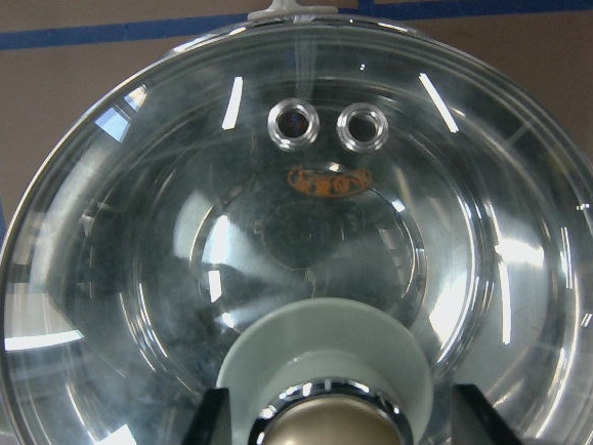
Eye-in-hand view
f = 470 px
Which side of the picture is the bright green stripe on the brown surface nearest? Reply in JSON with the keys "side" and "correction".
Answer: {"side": "top", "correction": "the stripe is dark blue, not bright green"}
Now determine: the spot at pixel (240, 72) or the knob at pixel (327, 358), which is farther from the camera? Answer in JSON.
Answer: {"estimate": "spot at pixel (240, 72)"}
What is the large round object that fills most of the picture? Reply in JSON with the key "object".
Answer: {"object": "clear, shiny round lid"}
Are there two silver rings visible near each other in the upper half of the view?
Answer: Yes, two silver rings sit side by side there.
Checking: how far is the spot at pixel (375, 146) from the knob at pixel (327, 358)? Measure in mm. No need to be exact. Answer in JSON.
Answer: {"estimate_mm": 129}
